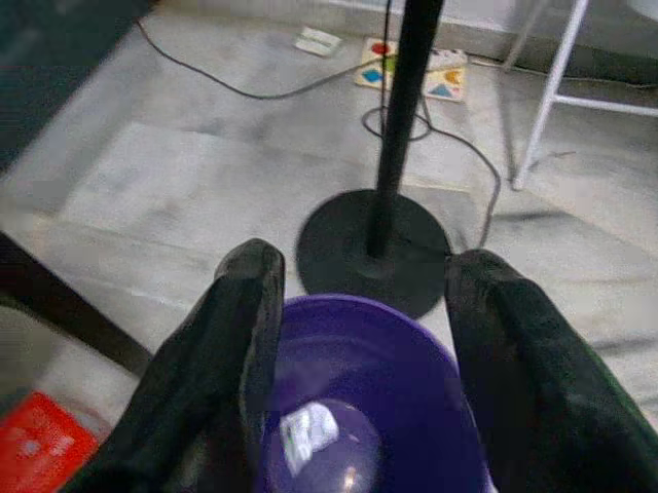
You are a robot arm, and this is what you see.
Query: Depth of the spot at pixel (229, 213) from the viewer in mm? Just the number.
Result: 816
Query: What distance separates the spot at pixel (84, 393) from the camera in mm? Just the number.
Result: 630
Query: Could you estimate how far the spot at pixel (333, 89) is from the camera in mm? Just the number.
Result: 996
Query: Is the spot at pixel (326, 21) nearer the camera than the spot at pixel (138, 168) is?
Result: no
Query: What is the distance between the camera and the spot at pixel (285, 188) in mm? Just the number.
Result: 847
